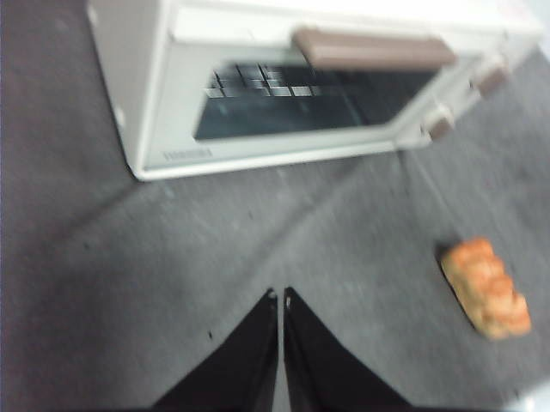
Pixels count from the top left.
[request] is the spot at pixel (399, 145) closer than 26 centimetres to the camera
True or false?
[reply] false
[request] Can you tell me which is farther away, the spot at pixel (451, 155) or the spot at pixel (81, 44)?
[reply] the spot at pixel (451, 155)
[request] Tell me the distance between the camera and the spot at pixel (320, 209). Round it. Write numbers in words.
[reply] forty-three centimetres
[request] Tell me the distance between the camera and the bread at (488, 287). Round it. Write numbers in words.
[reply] forty centimetres
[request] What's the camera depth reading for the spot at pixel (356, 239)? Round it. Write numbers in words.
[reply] forty-two centimetres
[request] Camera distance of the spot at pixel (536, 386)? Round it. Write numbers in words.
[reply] forty-two centimetres
